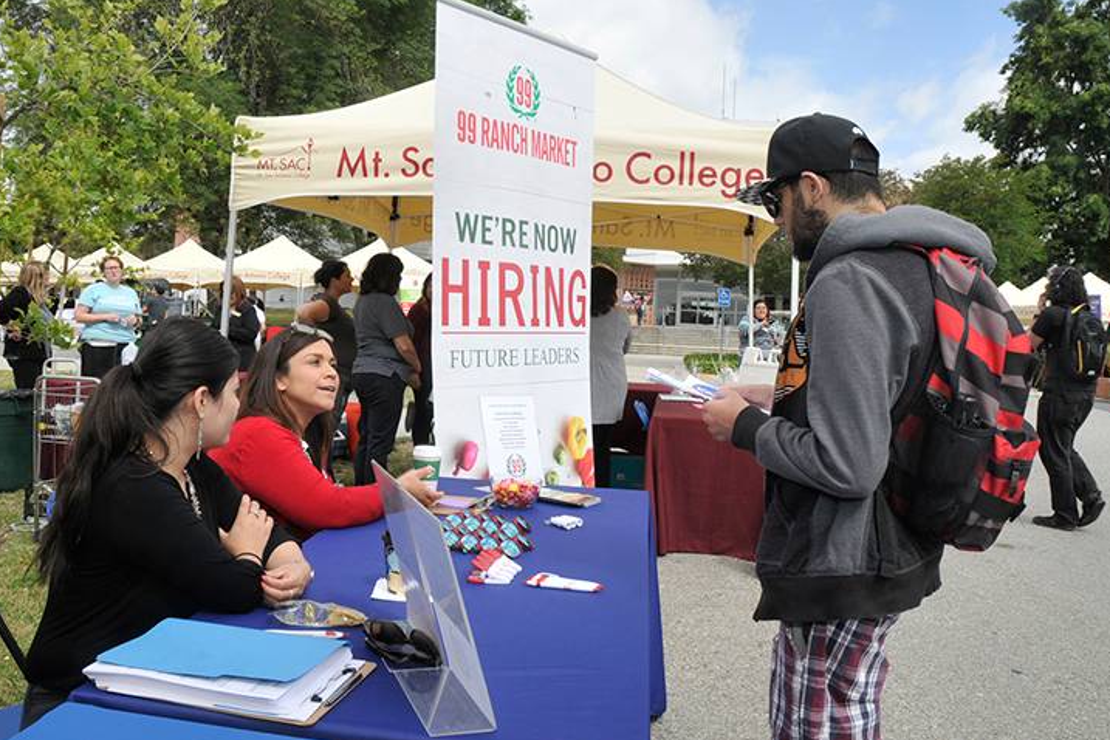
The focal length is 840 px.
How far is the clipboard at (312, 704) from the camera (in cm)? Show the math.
Edge pixels: (237, 717), (372, 662)
True span ~ 22.6 cm
Span in pixels = sqrt((372 - 237)**2 + (717 - 662)**2) = 146 px
Depth = focal length * true span / span in pixels = 840 * 22.6 / 146 = 130.0 cm
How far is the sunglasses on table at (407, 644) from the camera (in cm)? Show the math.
Edge pixels: (366, 643), (439, 650)
True span ~ 12.5 cm
Span in pixels = sqrt((439 - 366)**2 + (650 - 643)**2) = 73 px
Depth = focal length * true span / span in pixels = 840 * 12.5 / 73 = 143.8 cm
